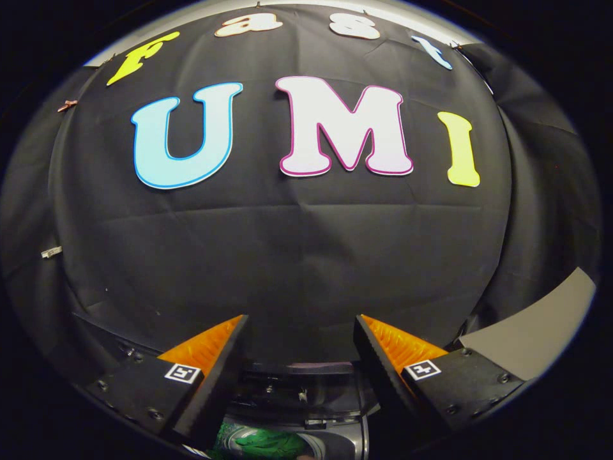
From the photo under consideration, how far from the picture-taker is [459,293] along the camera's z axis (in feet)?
1.885

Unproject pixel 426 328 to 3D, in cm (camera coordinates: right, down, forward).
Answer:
(43.5, 40.1, 58.3)

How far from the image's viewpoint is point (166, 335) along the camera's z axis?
478mm

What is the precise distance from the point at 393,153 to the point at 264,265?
0.448m

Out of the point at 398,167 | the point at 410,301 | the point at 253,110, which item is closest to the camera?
the point at 253,110

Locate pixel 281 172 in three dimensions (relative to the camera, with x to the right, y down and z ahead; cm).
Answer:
(-5.4, -14.3, 43.9)

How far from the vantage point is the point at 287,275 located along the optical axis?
0.486m

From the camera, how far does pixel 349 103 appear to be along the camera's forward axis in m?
0.423

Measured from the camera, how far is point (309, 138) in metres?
0.430

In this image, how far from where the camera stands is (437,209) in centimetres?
51.1

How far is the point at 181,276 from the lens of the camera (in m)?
0.452

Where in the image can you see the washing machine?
(336, 441)

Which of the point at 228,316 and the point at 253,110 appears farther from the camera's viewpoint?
the point at 228,316

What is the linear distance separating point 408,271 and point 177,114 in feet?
2.585

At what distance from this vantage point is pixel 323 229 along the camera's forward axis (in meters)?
0.476

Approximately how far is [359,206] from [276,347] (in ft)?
1.688

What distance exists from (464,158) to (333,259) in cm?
56.5

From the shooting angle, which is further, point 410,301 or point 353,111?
point 410,301
